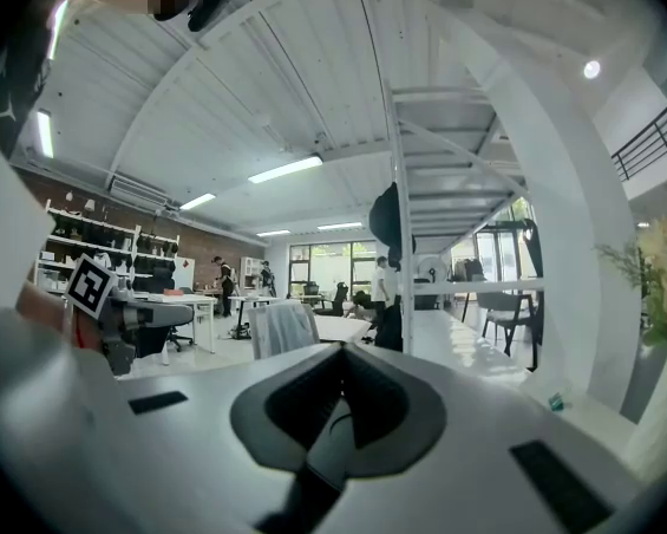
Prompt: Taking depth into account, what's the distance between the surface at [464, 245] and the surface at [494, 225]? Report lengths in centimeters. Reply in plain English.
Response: The Euclidean distance from the surface at [464, 245] to the surface at [494, 225] measures 136.8 cm.

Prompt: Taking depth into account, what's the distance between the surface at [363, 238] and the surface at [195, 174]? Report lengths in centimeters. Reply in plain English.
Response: The Euclidean distance from the surface at [363, 238] to the surface at [195, 174] measures 418.0 cm.

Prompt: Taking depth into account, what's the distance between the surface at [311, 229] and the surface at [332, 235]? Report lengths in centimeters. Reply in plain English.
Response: The Euclidean distance from the surface at [311, 229] to the surface at [332, 235] measures 61.5 cm.

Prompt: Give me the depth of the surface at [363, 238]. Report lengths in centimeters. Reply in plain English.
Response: Seen from the camera, the surface at [363, 238] lies at a depth of 483.4 cm.

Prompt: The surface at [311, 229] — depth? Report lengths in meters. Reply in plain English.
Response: From where the picture was taken, the surface at [311, 229] is about 4.810 m away.

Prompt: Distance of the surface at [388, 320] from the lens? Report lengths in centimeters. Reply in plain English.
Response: Along the camera's viewing axis, the surface at [388, 320] is 56.5 cm out.

